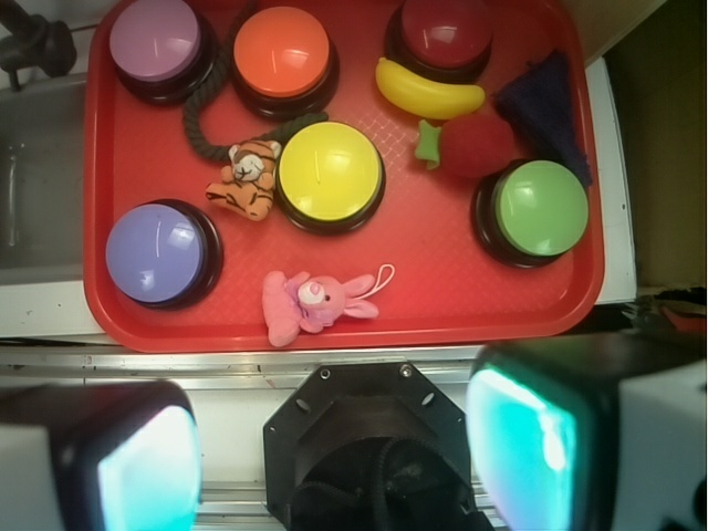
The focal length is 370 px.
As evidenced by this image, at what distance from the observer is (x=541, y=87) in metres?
0.28

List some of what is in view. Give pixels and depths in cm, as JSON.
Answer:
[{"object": "yellow button", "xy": [329, 173], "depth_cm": 26.0}, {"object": "lavender button", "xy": [158, 251], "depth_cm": 25.8}, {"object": "tiger plush", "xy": [248, 178], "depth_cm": 26.3}, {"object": "red tray", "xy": [166, 332], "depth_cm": 28.4}, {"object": "counter", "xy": [238, 435], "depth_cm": 28.2}]

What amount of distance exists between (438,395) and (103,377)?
0.870ft

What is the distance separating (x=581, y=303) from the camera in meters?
0.28

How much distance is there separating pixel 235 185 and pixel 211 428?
18.9 centimetres

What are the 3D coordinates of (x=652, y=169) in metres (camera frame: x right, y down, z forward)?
(0.269, -0.086, 0.286)

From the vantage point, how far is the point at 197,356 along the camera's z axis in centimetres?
28.3

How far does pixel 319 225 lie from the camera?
0.897ft

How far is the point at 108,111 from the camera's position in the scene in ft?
0.96

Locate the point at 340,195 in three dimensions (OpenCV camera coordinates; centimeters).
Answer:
(0.3, -5.4, 26.0)

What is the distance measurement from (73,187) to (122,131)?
6.4 cm

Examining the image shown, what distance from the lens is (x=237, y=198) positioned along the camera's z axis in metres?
0.27

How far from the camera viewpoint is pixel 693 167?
0.820ft

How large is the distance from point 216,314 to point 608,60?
415 millimetres

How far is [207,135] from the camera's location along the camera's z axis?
0.29m
